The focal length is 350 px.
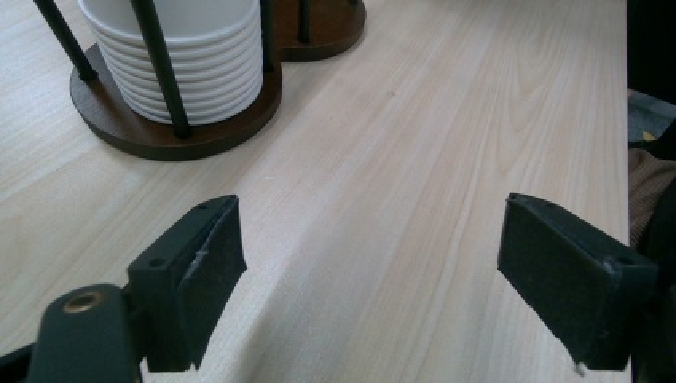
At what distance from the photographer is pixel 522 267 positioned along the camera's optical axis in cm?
8.8

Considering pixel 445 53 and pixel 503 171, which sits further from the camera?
pixel 445 53

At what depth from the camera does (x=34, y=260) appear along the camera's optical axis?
0.134 metres

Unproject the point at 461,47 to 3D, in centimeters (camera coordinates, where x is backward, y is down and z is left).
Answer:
(-26.2, -11.0, -9.3)

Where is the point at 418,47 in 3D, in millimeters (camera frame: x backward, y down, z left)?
(-253, -106, -59)

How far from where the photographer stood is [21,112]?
17.2cm

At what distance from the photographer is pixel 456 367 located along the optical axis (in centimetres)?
13.5

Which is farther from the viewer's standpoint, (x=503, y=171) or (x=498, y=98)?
(x=498, y=98)

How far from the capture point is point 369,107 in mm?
210

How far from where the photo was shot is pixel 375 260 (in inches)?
6.10

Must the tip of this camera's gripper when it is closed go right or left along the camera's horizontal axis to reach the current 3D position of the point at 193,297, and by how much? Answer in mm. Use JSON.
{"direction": "left", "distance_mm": 38}

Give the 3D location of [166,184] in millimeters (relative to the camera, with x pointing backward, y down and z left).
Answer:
(-161, -3, 80)

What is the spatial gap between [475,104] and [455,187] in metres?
0.074

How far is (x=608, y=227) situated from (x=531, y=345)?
8.8 cm

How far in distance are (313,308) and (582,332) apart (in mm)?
94

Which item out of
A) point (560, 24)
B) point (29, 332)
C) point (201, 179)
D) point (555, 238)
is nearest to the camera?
point (555, 238)

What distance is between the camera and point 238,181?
6.60 inches

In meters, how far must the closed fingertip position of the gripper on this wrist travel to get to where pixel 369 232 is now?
0.050

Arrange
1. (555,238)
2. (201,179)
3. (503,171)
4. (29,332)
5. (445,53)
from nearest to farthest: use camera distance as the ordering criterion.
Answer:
(555,238) < (29,332) < (201,179) < (503,171) < (445,53)

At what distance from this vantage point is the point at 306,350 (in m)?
0.130

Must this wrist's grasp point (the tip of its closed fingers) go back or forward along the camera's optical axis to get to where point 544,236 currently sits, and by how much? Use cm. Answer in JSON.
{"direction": "back", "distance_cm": 3.5}

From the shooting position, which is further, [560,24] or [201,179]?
[560,24]

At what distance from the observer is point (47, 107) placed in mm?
176

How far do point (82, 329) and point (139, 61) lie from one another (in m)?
0.122

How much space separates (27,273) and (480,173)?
0.212 meters

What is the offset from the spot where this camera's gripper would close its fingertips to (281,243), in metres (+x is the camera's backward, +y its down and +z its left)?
(-0.040, 0.015, 0.035)

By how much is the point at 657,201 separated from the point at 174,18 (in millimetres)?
359
